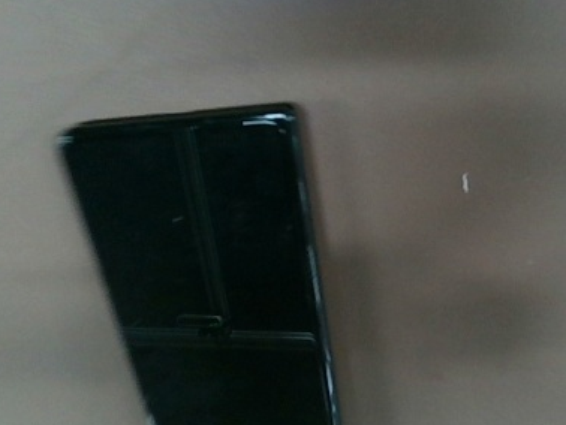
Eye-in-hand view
- I need to know which of the spot at pixel <403, 65> and the phone seen at <210, 312> is farther from the camera.
= phone seen at <210, 312>
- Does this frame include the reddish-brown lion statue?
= No.
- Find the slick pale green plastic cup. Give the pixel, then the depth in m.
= Not visible.
- Distance of the spot at pixel <148, 138> from the lens, in m? No need to be exact.
= 0.17
- Camera distance of the spot at pixel <421, 394>, in m? No need to be exact.
= 0.21
